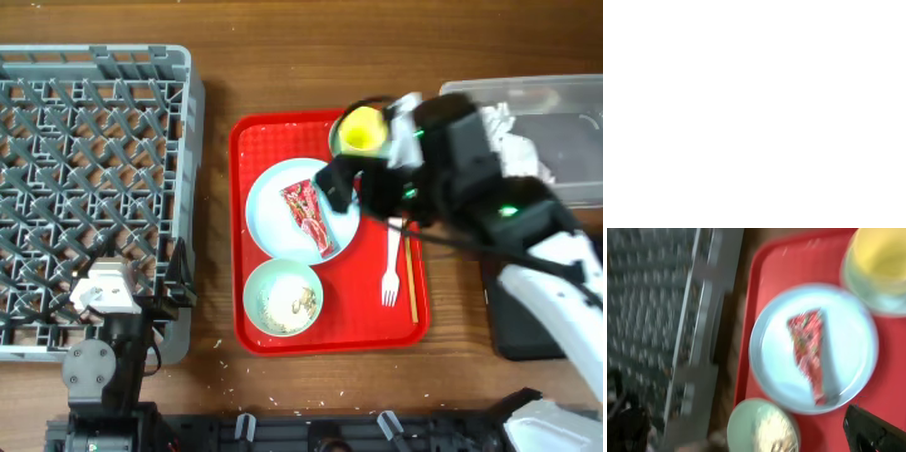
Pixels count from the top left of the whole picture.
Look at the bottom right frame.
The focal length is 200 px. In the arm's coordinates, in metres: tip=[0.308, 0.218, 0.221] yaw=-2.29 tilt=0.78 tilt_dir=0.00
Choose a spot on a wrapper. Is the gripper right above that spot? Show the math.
Wrapper: at (808, 349)
Going straight down, the gripper lands at: (835, 383)
Offset right in the picture ≈ -0.037 m
Offset up in the picture ≈ 0.049 m
Picture right, in the arm's axes = (cos(yaw), sin(yaw)) = (cos(-2.29), sin(-2.29)) = (-0.659, -0.752)
Picture up, in the arm's axes = (-sin(yaw), cos(yaw)) = (0.752, -0.659)
Move = offset right × picture right + offset up × picture up = -0.037 × (-0.659, -0.752) + 0.049 × (0.752, -0.659) = (0.061, -0.004) m
Target = tip + move = (0.308, 0.218) + (0.061, -0.004) = (0.369, 0.214) m
Distance to move = √(0.061² + (-0.004)²) = 0.061 m
Lined up (within 0.02 m)? 0.061 ≥ 0.02, so no
